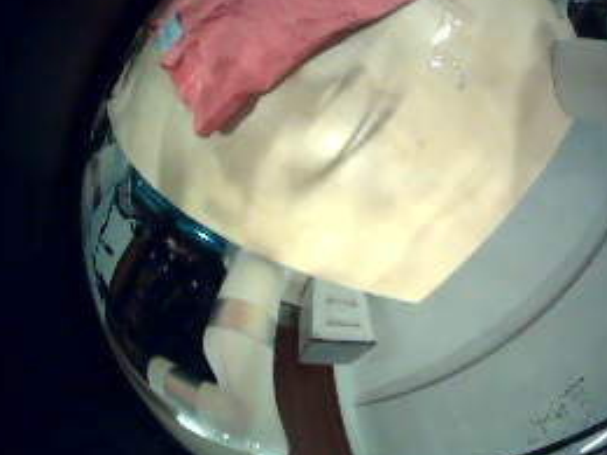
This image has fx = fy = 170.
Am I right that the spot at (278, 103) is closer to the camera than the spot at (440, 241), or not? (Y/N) Y.
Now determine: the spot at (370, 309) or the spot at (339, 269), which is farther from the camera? The spot at (370, 309).
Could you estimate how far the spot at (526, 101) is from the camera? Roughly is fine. 62 millimeters.
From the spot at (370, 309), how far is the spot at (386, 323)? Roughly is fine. 214 millimeters.
